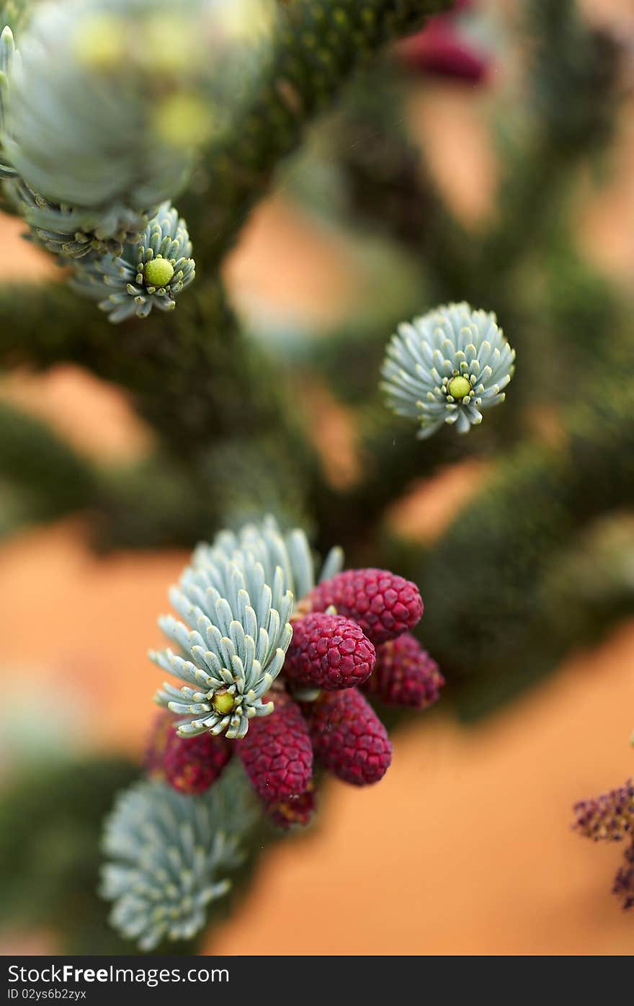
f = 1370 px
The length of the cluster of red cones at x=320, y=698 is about 1.7 inches.
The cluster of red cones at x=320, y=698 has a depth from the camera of 7.9 inches.
